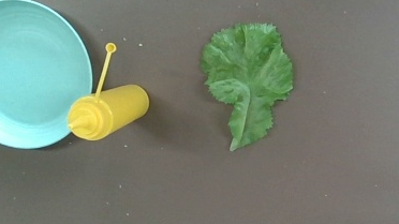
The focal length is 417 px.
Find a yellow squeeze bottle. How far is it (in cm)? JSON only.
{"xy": [111, 114], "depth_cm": 43.4}
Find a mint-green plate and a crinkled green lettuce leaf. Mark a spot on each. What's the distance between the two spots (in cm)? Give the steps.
Mint-green plate: pixel (10, 69), depth ≈ 56.3 cm
Crinkled green lettuce leaf: pixel (247, 79), depth ≈ 54.5 cm
Difference in the image plane ≈ 32.4 cm
Depth difference = 56.3 - 54.5 = 1.8 cm
Distance = sqrt(difference in the image plane^2 + depth difference^2) = sqrt(32.4^2 + 1.8^2) = 32.4 cm
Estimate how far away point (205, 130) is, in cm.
57.2
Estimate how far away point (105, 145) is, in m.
0.583
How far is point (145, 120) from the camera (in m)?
0.574
